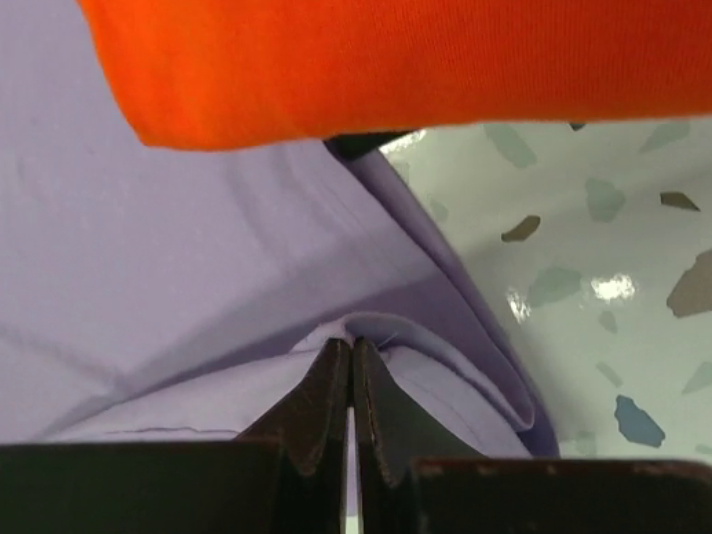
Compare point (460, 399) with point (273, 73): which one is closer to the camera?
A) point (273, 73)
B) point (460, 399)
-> A
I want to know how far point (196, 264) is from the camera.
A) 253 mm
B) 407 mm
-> A
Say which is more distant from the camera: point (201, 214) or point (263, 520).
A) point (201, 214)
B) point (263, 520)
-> A
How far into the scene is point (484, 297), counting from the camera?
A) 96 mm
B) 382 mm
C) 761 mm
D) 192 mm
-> D
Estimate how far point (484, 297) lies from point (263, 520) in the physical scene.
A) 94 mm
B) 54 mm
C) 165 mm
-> C
